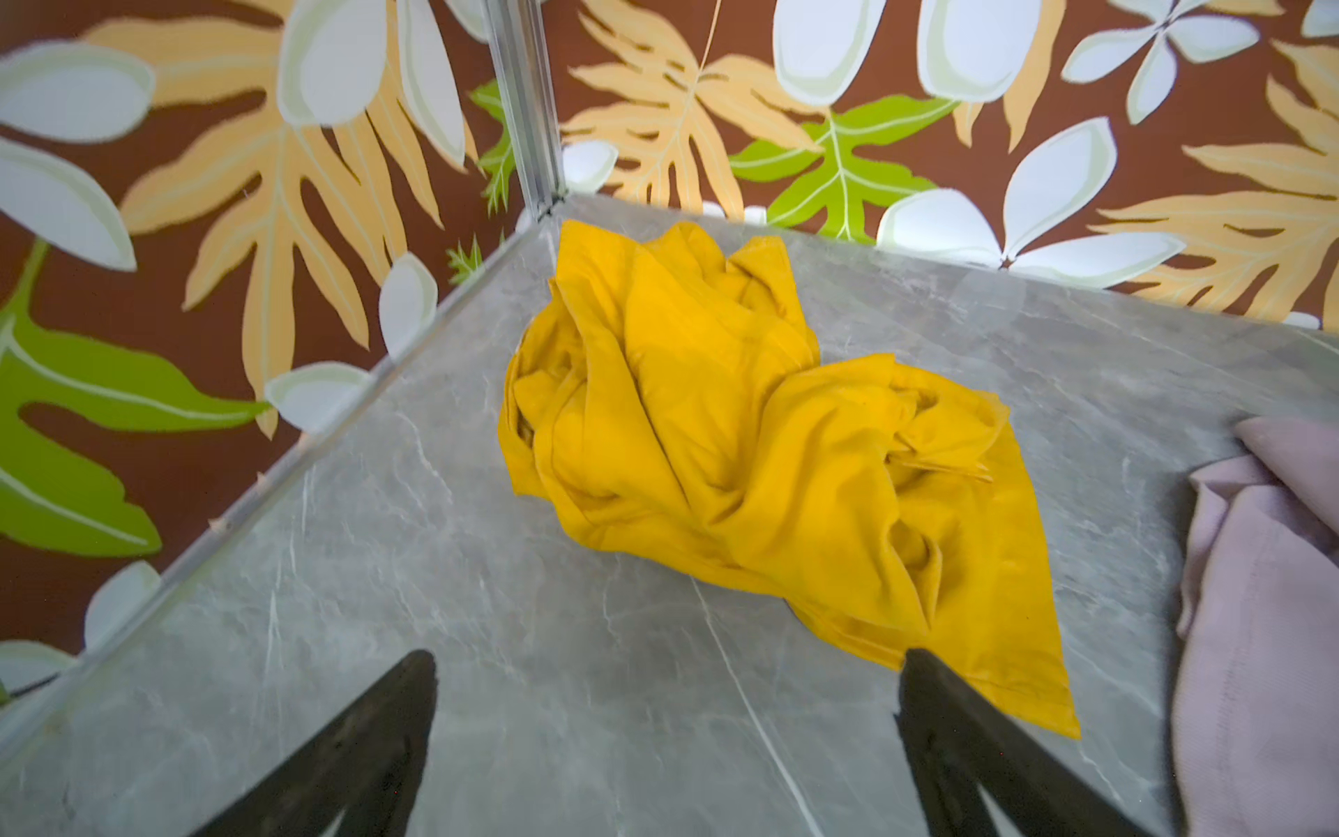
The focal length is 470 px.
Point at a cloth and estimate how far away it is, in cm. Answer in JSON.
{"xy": [834, 486], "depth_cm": 20.2}
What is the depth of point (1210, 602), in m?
0.219
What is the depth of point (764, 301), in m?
0.335
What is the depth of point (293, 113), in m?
0.292
